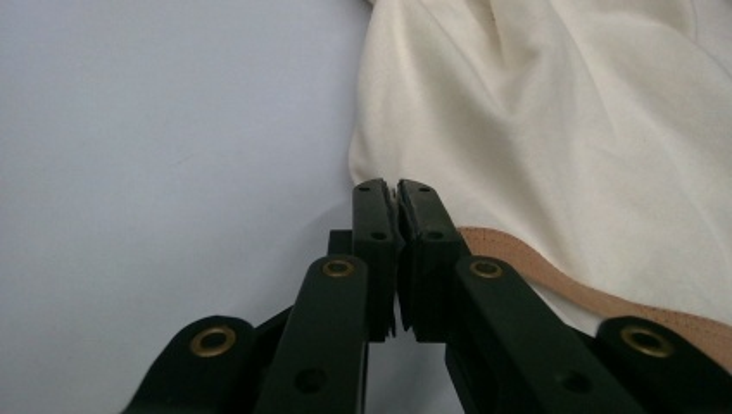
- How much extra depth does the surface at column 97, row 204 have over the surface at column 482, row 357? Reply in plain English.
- Just about 4.8 cm.
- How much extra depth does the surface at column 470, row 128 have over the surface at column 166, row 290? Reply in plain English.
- Just about 2.3 cm.
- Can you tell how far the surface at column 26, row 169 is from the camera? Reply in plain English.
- Maybe 11.4 cm.
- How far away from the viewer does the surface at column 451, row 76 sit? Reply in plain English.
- 12.9 cm or so.
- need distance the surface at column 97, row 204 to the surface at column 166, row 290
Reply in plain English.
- About 3.6 cm, straight-line.
